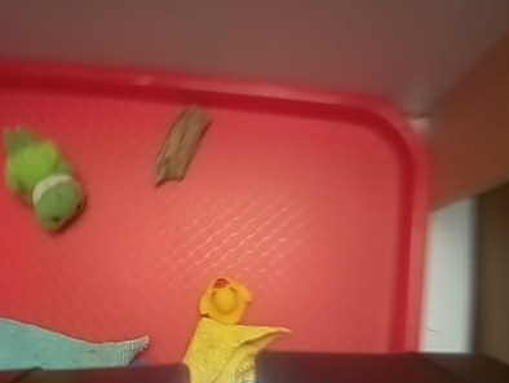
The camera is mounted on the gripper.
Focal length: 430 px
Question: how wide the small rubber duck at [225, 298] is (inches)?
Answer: 1.2

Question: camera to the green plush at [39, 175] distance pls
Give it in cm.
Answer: 29.4

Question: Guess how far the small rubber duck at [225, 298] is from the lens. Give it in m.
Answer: 0.286

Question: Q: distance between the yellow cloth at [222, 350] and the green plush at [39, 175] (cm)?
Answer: 17.3

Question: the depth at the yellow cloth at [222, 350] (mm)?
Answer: 278

